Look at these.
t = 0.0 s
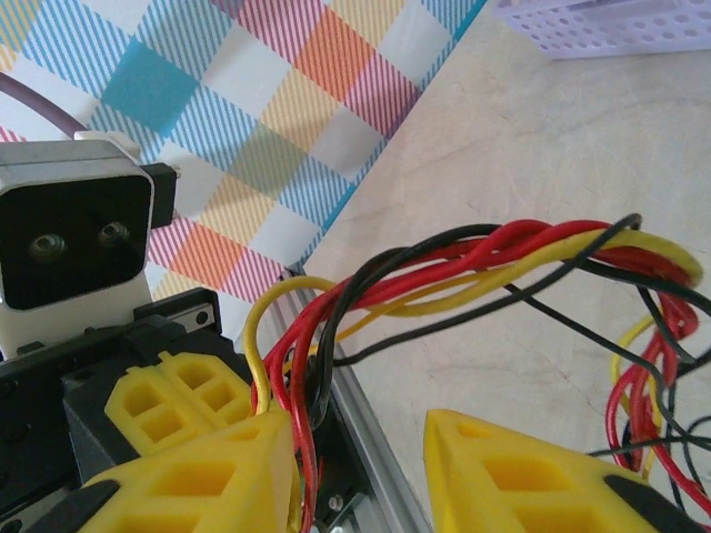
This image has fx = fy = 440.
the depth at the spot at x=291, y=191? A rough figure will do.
67cm

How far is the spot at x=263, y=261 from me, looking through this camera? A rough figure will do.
71cm

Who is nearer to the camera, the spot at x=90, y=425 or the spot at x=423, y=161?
the spot at x=90, y=425

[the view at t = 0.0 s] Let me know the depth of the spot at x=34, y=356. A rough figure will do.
13cm

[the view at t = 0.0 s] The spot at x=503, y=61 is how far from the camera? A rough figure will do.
49cm

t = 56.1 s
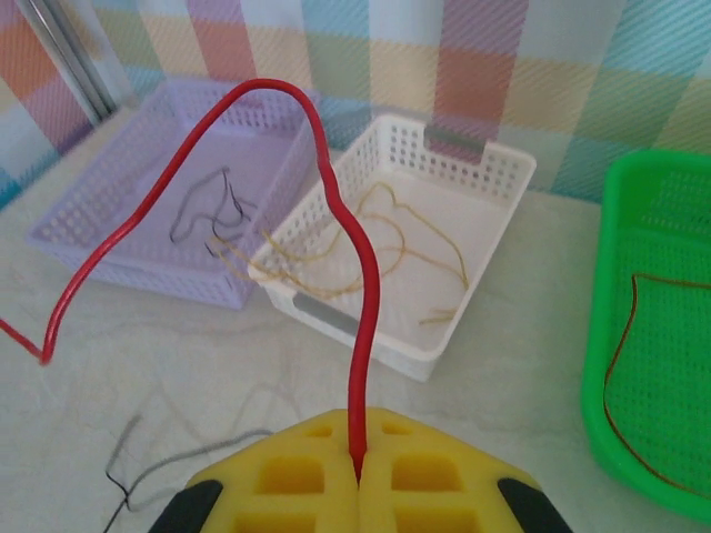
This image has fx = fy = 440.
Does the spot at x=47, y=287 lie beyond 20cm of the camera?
yes

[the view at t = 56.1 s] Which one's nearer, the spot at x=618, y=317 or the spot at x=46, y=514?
the spot at x=46, y=514

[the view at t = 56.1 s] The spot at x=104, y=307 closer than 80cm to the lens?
yes

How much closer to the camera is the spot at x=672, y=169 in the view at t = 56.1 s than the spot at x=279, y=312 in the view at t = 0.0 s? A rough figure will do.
20cm

